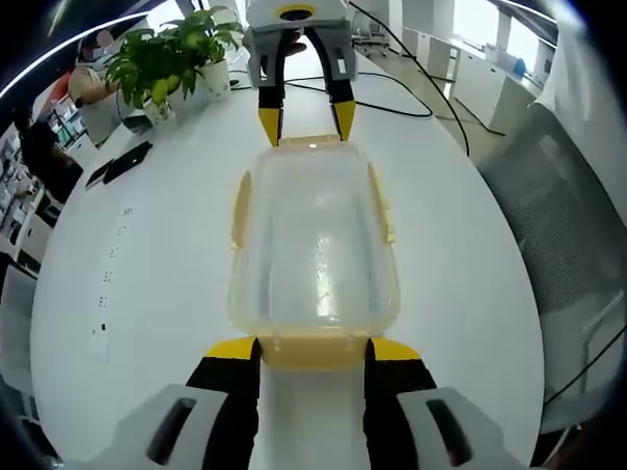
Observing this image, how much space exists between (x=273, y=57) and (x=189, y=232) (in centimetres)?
22.4

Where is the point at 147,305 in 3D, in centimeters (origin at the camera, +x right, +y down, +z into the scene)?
(-20.2, 8.5, 20.1)

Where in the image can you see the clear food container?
[315, 246]

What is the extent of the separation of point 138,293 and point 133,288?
0.015m

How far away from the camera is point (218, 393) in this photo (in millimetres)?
54

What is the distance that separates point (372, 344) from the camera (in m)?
0.097

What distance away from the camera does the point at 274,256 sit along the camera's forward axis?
20.9 cm

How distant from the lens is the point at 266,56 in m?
0.145

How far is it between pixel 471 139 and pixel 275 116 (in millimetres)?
2111

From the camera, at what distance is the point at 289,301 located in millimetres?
185

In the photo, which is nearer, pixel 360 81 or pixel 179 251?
pixel 179 251

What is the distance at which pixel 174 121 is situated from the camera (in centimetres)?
45.2

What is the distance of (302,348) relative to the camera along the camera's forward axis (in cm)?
10.9

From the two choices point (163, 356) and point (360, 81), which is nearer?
point (163, 356)

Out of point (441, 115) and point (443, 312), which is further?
point (441, 115)

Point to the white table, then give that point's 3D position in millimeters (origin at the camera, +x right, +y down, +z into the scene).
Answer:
(140, 272), at (-234, 49, 226)

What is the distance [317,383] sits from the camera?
0.156m

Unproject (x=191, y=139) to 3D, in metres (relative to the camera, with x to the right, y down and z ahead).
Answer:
(-0.254, -0.200, 0.376)

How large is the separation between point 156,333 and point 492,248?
1.343ft
